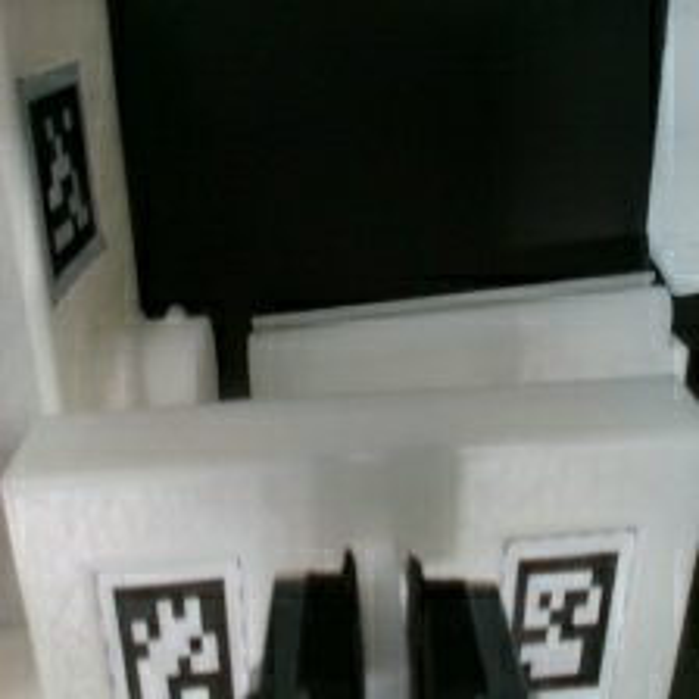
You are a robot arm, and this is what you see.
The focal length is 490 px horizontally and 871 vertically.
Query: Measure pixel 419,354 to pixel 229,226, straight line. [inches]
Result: 2.3 inches.
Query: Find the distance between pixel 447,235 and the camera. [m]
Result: 0.144 meters.
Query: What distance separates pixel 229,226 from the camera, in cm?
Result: 13.9 centimeters.
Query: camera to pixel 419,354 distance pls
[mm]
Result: 139 millimeters.
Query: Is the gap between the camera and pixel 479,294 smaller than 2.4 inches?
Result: Nope.
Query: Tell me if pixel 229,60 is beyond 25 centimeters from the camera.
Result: Nope.
